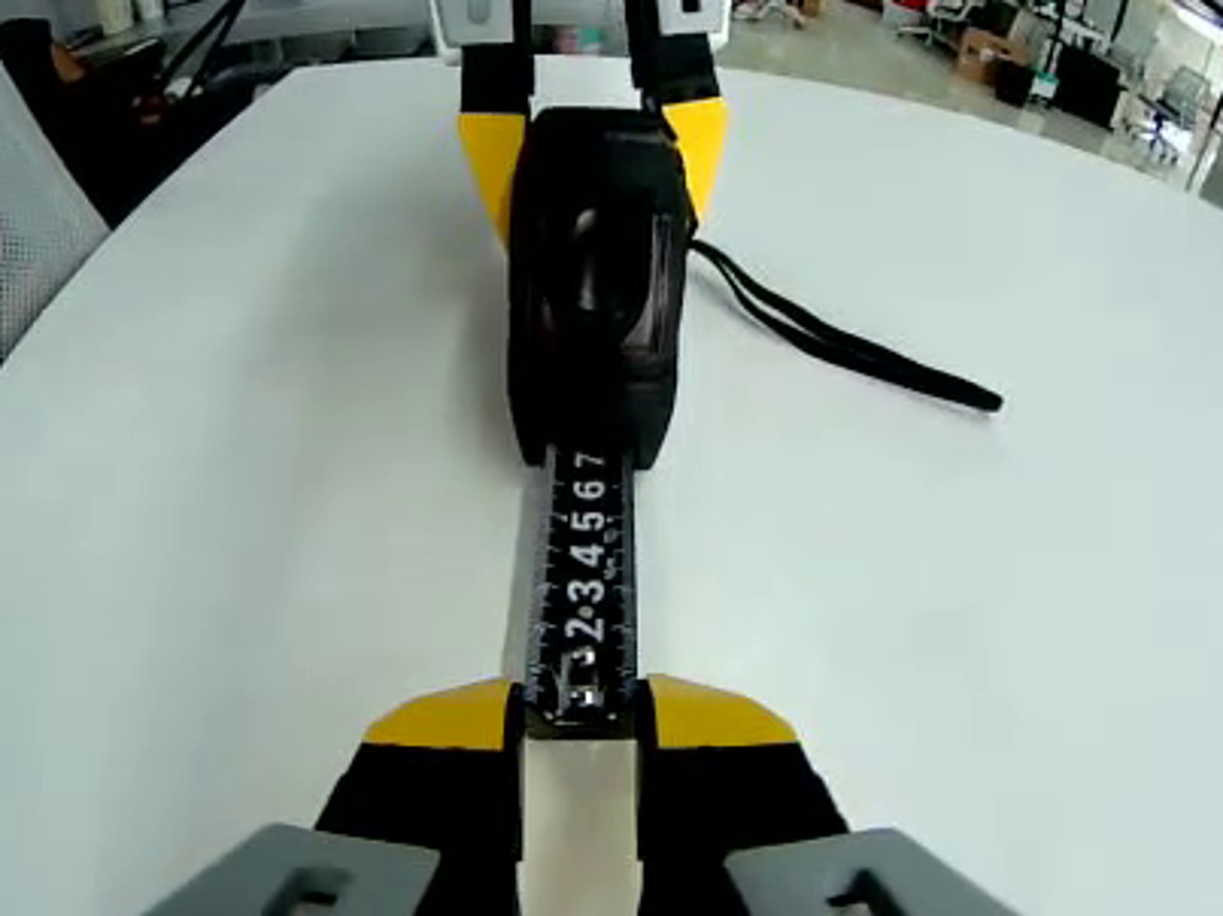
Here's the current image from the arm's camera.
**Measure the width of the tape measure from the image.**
2.1cm

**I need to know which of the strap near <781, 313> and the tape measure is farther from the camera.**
The strap

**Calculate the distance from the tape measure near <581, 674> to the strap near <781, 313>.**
16.3cm

